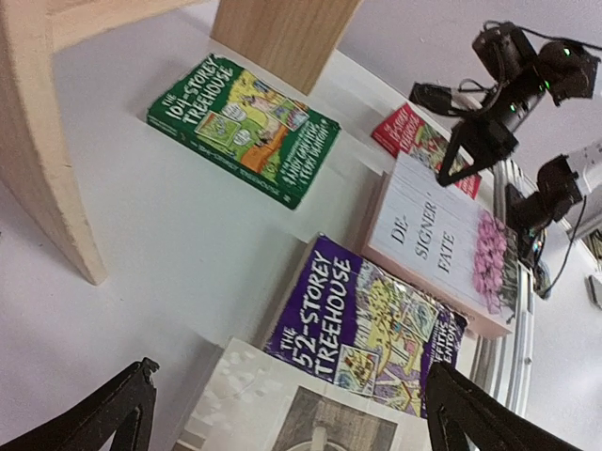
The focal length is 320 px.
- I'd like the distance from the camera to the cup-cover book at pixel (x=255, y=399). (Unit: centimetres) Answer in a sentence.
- The cup-cover book at pixel (x=255, y=399) has a depth from the camera of 19.1 centimetres.
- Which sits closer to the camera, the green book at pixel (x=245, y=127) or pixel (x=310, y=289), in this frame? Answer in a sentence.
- Measured from the camera, the closer of the green book at pixel (x=245, y=127) and pixel (x=310, y=289) is pixel (x=310, y=289).
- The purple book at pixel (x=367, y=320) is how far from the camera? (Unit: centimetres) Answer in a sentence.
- The purple book at pixel (x=367, y=320) appears at a camera distance of 27.6 centimetres.
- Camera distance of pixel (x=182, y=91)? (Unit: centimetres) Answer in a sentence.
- Looking through the camera, pixel (x=182, y=91) is about 33.5 centimetres away.
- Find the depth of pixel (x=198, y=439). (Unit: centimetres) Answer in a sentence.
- Along the camera's viewing axis, pixel (x=198, y=439) is 16.2 centimetres out.
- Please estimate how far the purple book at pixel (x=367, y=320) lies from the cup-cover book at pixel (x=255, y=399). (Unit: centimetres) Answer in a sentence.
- The 3D distance between the purple book at pixel (x=367, y=320) and the cup-cover book at pixel (x=255, y=399) comes to 12.9 centimetres.
